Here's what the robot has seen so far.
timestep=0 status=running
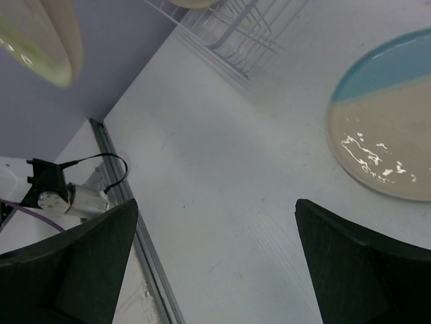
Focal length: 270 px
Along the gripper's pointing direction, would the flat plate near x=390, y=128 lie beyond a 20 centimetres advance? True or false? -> False.
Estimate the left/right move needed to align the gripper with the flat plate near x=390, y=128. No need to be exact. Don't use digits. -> Twenty-one centimetres right.
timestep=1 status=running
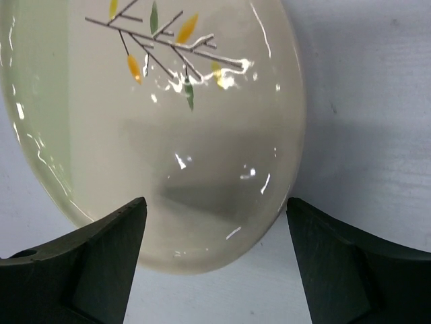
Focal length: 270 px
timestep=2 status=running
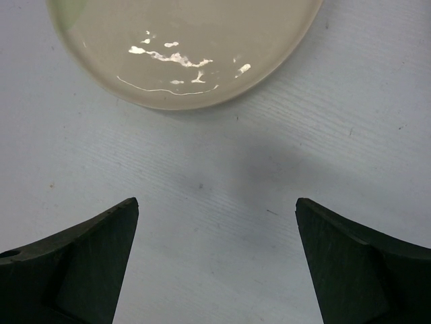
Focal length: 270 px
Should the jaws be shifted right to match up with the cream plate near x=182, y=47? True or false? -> False.
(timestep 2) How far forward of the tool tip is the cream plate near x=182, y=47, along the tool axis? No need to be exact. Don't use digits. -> Thirteen centimetres.
